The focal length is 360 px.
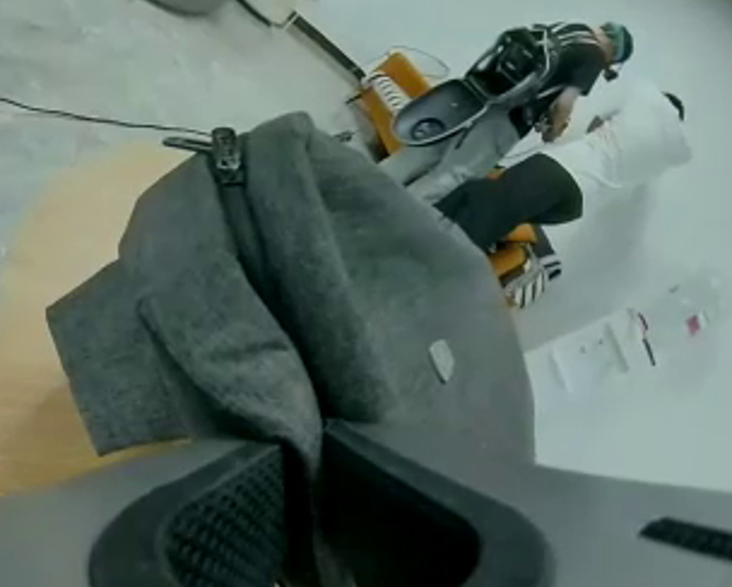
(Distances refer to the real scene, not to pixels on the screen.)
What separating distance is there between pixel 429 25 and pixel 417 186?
1.948m

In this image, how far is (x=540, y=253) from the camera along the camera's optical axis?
190.3 centimetres

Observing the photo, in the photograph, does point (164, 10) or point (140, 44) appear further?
point (164, 10)

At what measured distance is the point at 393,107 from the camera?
6.529ft

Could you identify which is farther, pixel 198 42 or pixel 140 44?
pixel 198 42

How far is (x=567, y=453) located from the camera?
4.916ft

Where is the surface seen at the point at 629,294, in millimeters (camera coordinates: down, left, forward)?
(31, -1310, 1655)

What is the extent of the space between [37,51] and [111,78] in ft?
0.743

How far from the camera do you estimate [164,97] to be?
91.9cm

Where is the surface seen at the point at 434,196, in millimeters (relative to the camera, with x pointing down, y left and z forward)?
(-448, -326, 1653)

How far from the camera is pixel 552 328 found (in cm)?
187.5

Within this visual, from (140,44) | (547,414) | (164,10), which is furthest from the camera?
(547,414)

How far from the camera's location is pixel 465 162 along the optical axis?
1583mm

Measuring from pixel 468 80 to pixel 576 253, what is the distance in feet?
3.497

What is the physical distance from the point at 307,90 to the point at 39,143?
63.23 inches

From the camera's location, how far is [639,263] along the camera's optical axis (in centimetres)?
164.2

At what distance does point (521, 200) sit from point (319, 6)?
7.482 ft

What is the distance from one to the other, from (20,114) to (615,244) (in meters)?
2.382

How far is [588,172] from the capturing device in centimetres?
116.4

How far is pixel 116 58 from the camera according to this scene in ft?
2.642

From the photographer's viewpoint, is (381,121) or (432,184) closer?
(432,184)

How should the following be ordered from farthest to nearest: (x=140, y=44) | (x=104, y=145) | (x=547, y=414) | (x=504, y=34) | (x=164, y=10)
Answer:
1. (x=547, y=414)
2. (x=504, y=34)
3. (x=164, y=10)
4. (x=140, y=44)
5. (x=104, y=145)

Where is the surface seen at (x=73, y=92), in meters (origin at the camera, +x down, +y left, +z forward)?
(-0.505, 0.732, 0.651)
